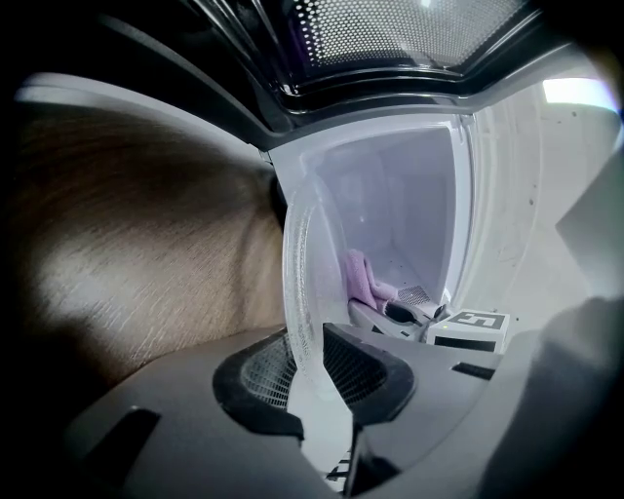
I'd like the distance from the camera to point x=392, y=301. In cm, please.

19.1 cm

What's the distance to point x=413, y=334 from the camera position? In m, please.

0.130 m

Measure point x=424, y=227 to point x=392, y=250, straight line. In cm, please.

16.3 cm

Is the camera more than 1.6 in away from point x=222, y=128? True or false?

true

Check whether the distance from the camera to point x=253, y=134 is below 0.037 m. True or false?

false

